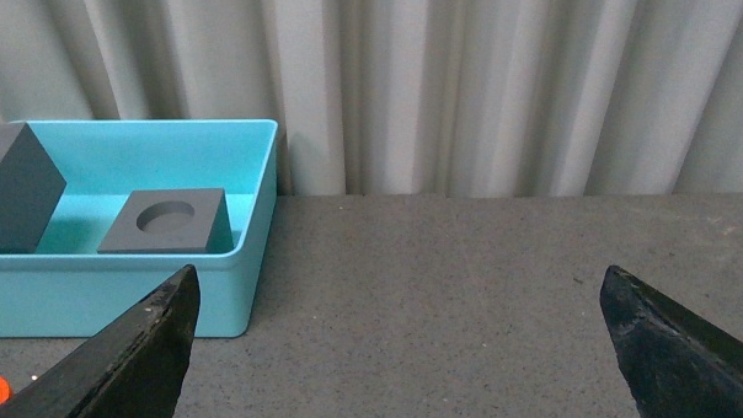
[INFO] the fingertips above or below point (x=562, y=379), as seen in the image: above
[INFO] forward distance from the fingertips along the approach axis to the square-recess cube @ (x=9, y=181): 11.1in
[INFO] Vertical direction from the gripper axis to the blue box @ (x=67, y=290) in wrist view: down
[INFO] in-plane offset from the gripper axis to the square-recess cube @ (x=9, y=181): 12.0in left and 6.0in down
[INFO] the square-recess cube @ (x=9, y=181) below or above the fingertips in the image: above
